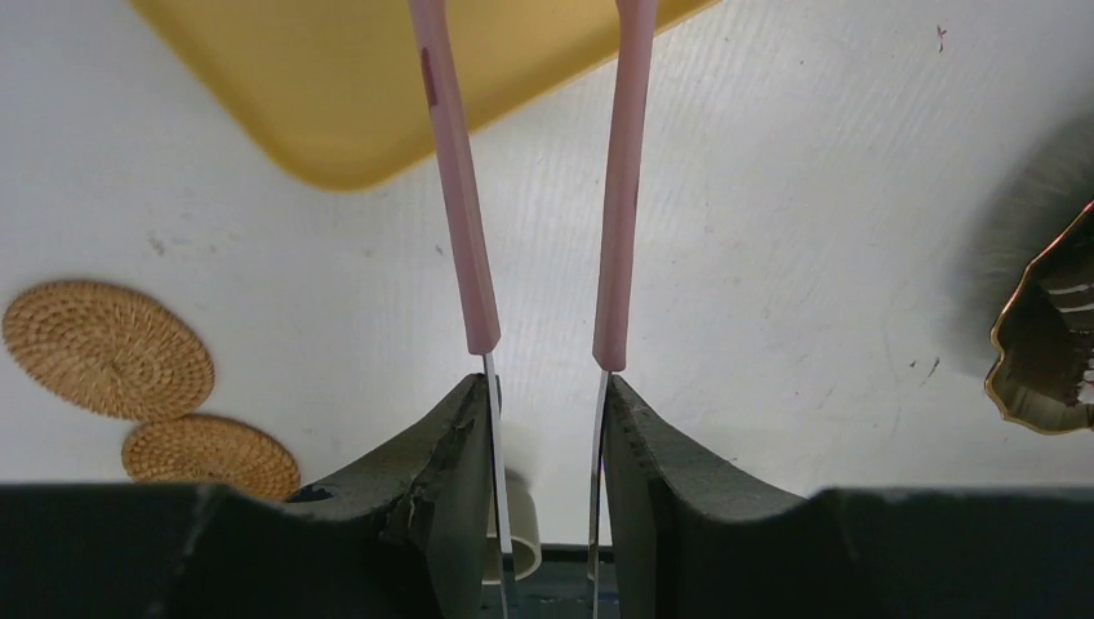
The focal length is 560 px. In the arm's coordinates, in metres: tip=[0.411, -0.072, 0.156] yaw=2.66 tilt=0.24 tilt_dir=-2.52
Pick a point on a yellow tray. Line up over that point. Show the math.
Yellow tray: pixel (306, 65)
Spot straight below the gripper: (521, 175)
Gap right in the image ≈ -0.082 m
Gap up in the image ≈ 0.051 m
Image right, in the arm's axes = (cos(yaw), sin(yaw)) = (cos(2.66), sin(2.66)) = (-0.886, 0.463)
Image up, in the arm's axes = (-sin(yaw), cos(yaw)) = (-0.463, -0.886)
Move = gap right * image right + gap up * image up = -0.082 * (-0.886, 0.463) + 0.051 * (-0.463, -0.886) = (0.049, -0.083) m
Target = tip + move = (0.411, -0.072) + (0.049, -0.083) = (0.460, -0.155) m
Length of the move = sqrt(0.049^2 + (-0.083)^2) = 0.096 m
Lined up to begin with (within 0.02 m)? 0.096 >= 0.02, so no
